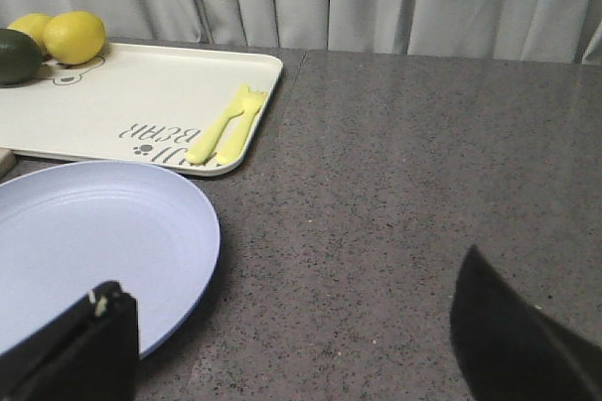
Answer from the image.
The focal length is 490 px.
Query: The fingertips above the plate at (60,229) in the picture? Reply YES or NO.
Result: NO
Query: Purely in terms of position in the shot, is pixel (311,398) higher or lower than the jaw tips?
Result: lower
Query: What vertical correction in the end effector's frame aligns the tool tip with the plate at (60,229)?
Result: down by 11.4 cm
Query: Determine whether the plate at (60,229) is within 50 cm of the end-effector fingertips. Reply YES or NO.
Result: YES
